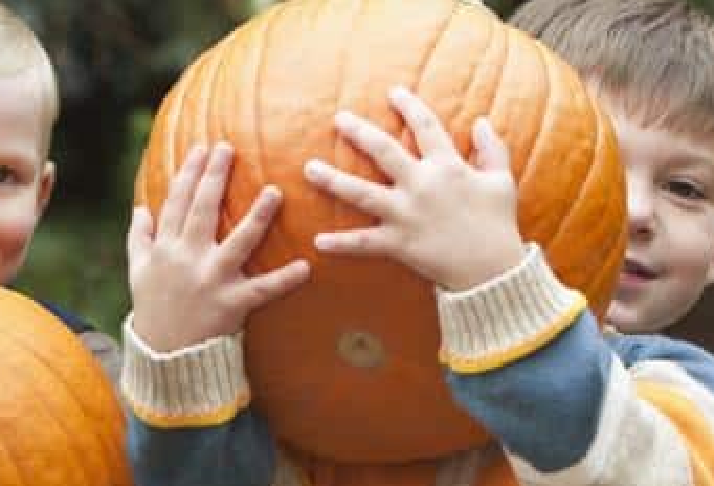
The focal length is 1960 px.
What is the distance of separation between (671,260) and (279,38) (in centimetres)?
54

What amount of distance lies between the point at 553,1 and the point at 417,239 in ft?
2.25

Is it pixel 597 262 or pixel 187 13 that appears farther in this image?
pixel 187 13

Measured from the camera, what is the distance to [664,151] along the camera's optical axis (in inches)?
84.5

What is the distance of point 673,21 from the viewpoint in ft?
7.29

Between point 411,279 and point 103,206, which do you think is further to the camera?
point 103,206

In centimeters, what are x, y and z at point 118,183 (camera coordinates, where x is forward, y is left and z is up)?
(535, 65, 16)

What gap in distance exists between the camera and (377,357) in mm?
1848

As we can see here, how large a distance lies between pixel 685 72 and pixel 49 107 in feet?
2.63

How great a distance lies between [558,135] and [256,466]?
1.41 ft

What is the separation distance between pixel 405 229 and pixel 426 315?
12cm

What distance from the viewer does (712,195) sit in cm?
218

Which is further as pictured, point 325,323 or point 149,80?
point 149,80

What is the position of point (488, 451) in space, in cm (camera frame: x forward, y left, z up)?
(201, -14, -21)

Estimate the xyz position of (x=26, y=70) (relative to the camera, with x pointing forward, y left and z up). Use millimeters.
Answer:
(2376, 402, 210)

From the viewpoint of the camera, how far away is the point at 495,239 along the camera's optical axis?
1730 millimetres

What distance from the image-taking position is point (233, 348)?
1814 millimetres

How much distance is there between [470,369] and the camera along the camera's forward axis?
1729 millimetres

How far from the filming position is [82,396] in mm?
2167

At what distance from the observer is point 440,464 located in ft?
6.60

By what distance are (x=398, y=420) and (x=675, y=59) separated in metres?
0.56
